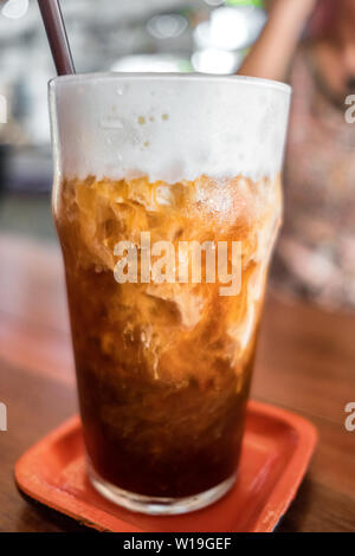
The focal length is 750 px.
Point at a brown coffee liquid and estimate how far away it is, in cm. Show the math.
Pixel: (160, 336)
Edges: (146, 180), (172, 495)
Size in pixels = sqrt((172 - 146)^2 + (495 - 180)^2) = 316 px
Real size ≈ 11.8 cm
Depth = focal length * real size / size in pixels = 750 * 11.8 / 316 = 28.0 cm
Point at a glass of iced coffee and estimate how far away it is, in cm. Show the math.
Pixel: (167, 270)
Edges: (160, 511), (170, 75)
Size in pixels = sqrt((170 - 160)^2 + (511 - 75)^2) = 436 px
Real size ≈ 15.9 cm
Depth = focal length * real size / size in pixels = 750 * 15.9 / 436 = 27.4 cm
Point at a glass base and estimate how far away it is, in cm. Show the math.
Pixel: (157, 502)
Edges: (95, 487), (225, 493)
Size in pixels = sqrt((225 - 95)^2 + (493 - 487)^2) = 130 px
Real size ≈ 5.0 cm
Depth = focal length * real size / size in pixels = 750 * 5.0 / 130 = 28.8 cm
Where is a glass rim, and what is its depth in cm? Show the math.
Pixel: (172, 79)
Edges: (51, 79), (290, 86)
Size in pixels = sqrt((290 - 51)^2 + (86 - 79)^2) = 239 px
Real size ≈ 8.2 cm
Depth = focal length * real size / size in pixels = 750 * 8.2 / 239 = 25.7 cm
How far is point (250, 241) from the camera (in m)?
0.277
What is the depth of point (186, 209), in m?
0.262
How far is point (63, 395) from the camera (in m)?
0.365
